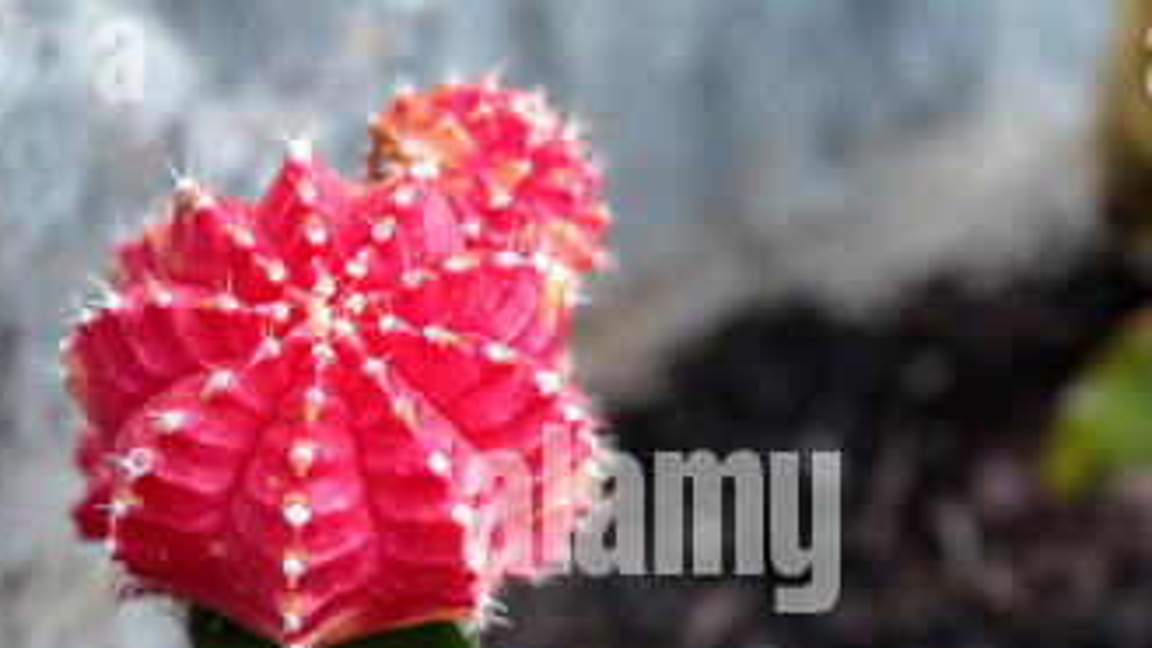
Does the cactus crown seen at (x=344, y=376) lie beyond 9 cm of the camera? Yes.
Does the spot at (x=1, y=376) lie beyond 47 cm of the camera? No.
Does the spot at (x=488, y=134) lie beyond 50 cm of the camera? No.
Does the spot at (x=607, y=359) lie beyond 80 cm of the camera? No.
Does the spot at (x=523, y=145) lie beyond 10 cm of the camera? Yes.
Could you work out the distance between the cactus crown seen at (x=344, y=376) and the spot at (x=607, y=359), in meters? 0.168 m.
